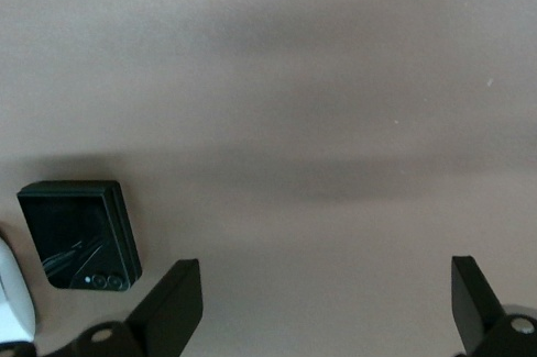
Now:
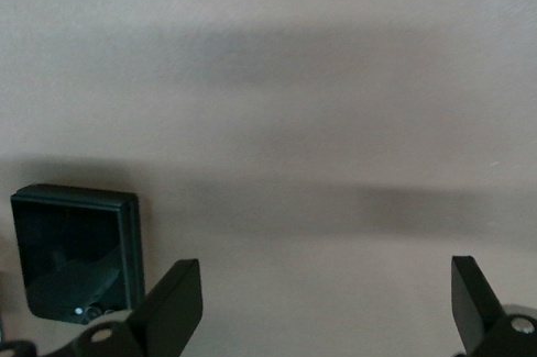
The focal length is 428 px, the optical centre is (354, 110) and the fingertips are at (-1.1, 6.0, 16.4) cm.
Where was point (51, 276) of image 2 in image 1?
[60, 255]
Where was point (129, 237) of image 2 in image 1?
[117, 217]
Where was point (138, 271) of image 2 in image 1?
[129, 244]
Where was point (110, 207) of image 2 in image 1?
[97, 193]
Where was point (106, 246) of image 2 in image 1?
[99, 227]
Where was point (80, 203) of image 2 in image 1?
[73, 193]
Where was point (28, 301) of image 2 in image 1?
[47, 276]
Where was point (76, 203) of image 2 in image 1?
[69, 194]
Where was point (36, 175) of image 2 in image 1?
[36, 174]
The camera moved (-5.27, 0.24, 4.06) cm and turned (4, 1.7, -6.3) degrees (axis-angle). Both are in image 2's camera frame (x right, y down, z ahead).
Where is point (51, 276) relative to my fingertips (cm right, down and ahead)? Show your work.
Match in image 1: (60, 255)
Lens distortion: small
With the camera's turn undone = (60, 255) rotated by (-4, -1.7, 6.3) degrees = (17, 257)
Disparity in x = 17 - 51 = -34 px
Pixels from centre = 17 - 354 = -337 px
Depth = (focal length · move right - pixels from centre · move ahead) / disparity = (428 · (-5.27) - (-337) · 4.06) / (-34) = (-2255.56 - (-1368.22)) / (-34) = -887.34 / (-34) = 26.1 cm
Right of the camera ≈ -18.8 cm
Down from the camera ≈ 10.3 cm
Offset = (right, down, depth) - fingertips = (-18.8, 10.3, 26.1) - (-1.1, 6.0, 16.4) = (-17.7, 4.3, 9.7) cm
Is that point where the fingertips would close? no
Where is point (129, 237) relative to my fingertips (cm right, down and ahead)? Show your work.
Match in image 1: (117, 217)
Lens distortion: small
With the camera's turn undone = (117, 217) rotated by (-4, -1.7, 6.3) degrees = (83, 223)
Disparity in x = 83 - 129 = -46 px
Pixels from centre = 83 - 354 = -271 px
Depth = (focal length · move right - pixels from centre · move ahead) / disparity = (428 · (-5.27) - (-271) · 4.06) / (-46) = (-2255.56 - (-1100.26)) / (-46) = -1155.3 / (-46) = 25.1 cm
Right of the camera ≈ -13.4 cm
Down from the camera ≈ 7.6 cm
Offset = (right, down, depth) - fingertips = (-13.4, 7.6, 25.1) - (-1.1, 6.0, 16.4) = (-12.3, 1.6, 8.7) cm
Is that point where the fingertips would close? no
